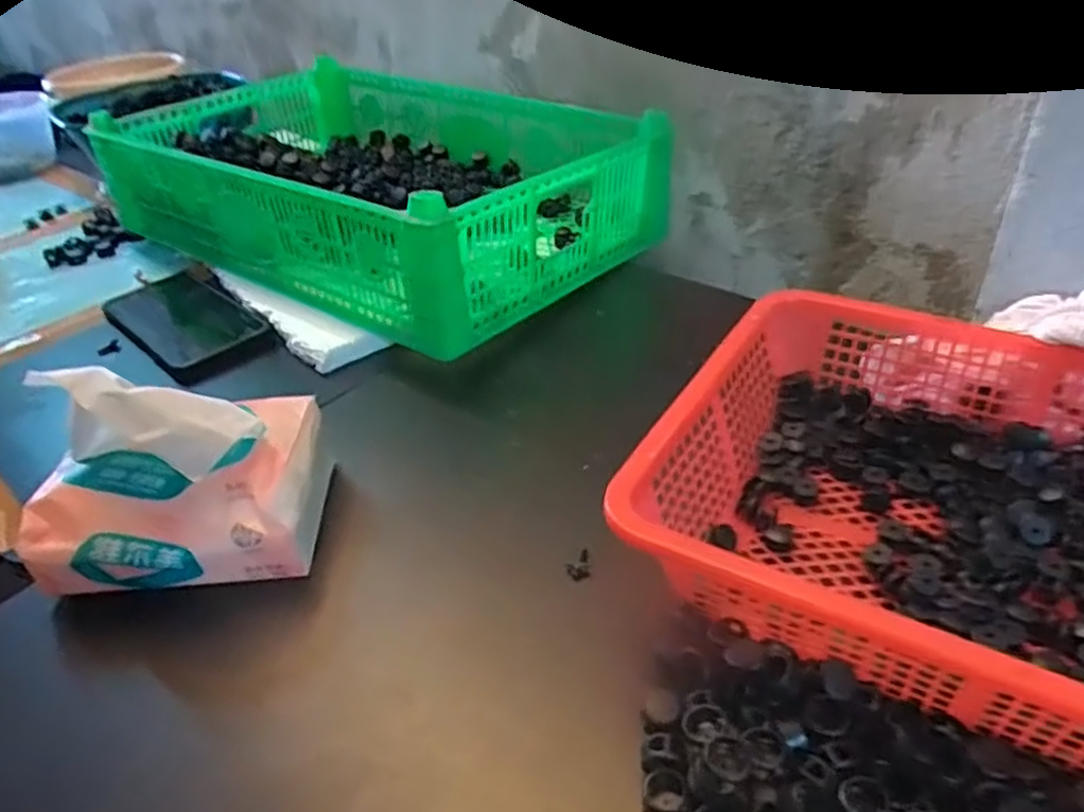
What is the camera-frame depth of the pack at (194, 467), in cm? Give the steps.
Edge pixels: (26, 501), (326, 499)
True size parallel to the image plane ≈ 15.6 cm
Size in pixels = sqrt((326 - 26)^2 + (501 - 499)^2) = 300 px
Focal length ≈ 760 px
Distance from the camera = focal length * true size / size in pixels = 760 * 15.6 / 300 = 39.5 cm
